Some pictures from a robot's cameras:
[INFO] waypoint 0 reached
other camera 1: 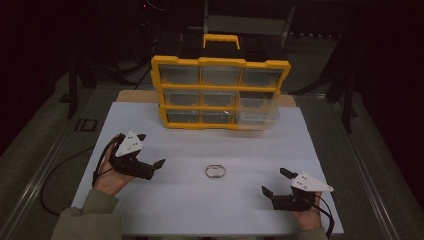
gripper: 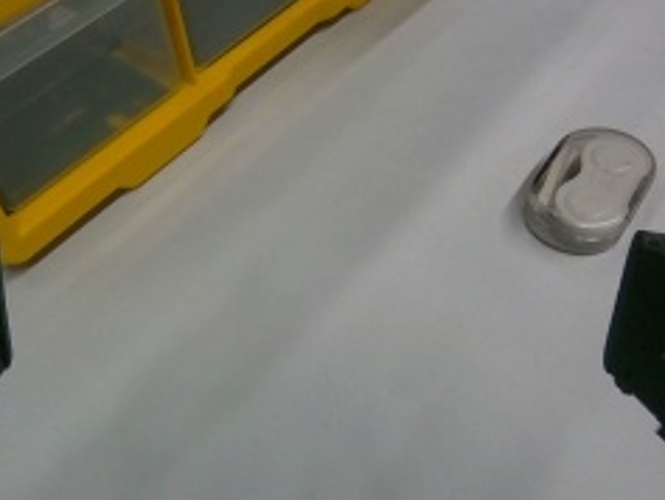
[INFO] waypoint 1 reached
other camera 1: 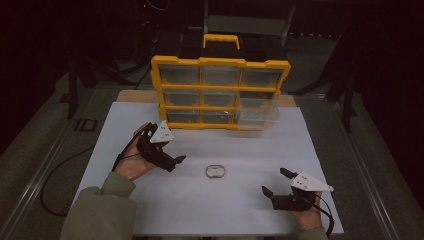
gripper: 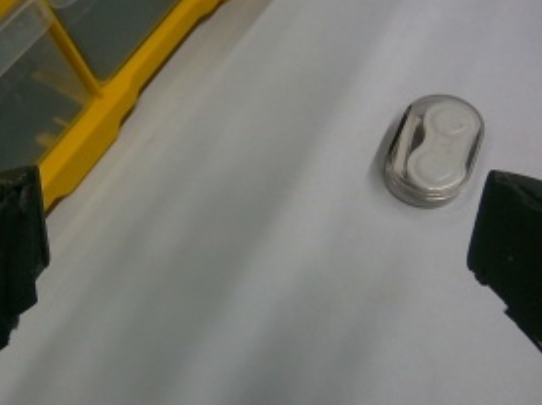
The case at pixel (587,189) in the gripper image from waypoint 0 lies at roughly 255 mm from the camera.
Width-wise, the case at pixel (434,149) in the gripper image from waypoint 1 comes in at 41 mm.
